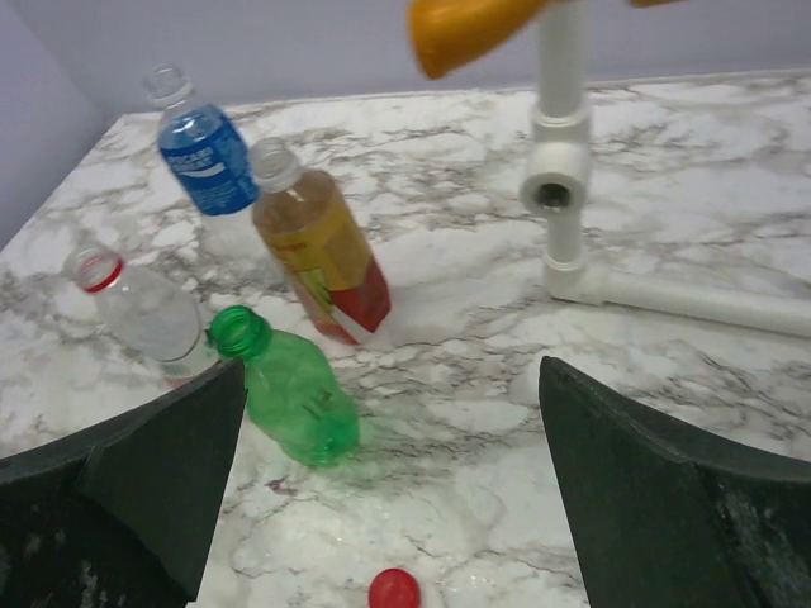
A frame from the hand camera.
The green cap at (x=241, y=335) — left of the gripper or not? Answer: yes
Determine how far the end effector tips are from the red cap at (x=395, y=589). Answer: The fingertips are 22.1 centimetres from the red cap at (x=395, y=589).
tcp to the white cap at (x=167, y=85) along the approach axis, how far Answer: Estimated 27.0 centimetres.
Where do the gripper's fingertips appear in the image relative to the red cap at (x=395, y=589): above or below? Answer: The gripper's fingertips appear above the red cap at (x=395, y=589) in the image.
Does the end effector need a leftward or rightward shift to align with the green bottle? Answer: Easy: left.
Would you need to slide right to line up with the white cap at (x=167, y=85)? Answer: no
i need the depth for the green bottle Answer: The depth is 29.9 centimetres.
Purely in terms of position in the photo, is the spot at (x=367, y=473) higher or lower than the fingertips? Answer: In the photo, the spot at (x=367, y=473) appears lower than the fingertips.
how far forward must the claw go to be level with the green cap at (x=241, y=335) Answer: Close to 8.1 centimetres.
